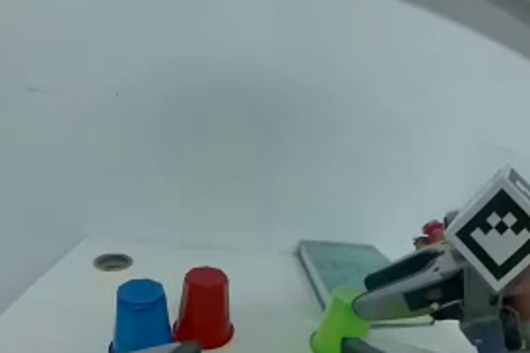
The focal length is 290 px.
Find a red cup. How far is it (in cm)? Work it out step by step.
Location: (202, 322)
Edge pixels: (181, 302), (229, 312)
Size in the image = √((229 - 181)² + (312 - 302)²) = 49 px
Actual size ≈ 5.4 cm
Distance from the camera = focal length × actual size / size in the image = 290 × 5.4 / 49 = 32.0 cm
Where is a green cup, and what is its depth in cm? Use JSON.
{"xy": [340, 322], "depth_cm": 30.6}
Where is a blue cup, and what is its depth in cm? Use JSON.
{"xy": [142, 319], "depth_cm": 25.5}
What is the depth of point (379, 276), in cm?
32.8
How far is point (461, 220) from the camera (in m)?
0.205
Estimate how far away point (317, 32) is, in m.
0.511
